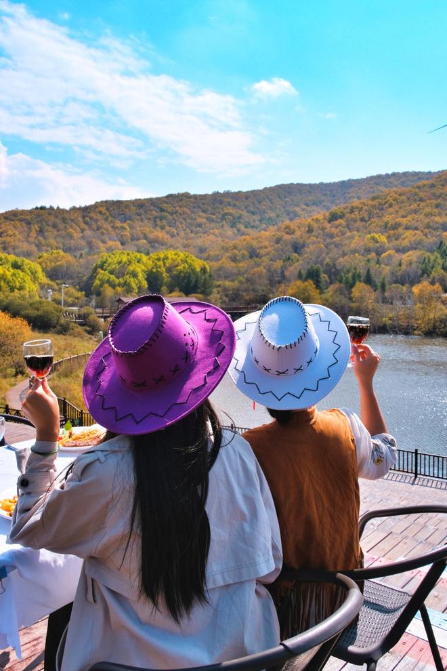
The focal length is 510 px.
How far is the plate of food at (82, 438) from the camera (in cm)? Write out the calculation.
Edge pixels: (58, 442), (104, 436)
Real span ≈ 22.8 cm
Apparent span = √((104 − 58)² + (442 − 436)²) = 46 px
Distance from the camera = focal length × real span / apparent span = 510 × 22.8 / 46 = 252.8 cm
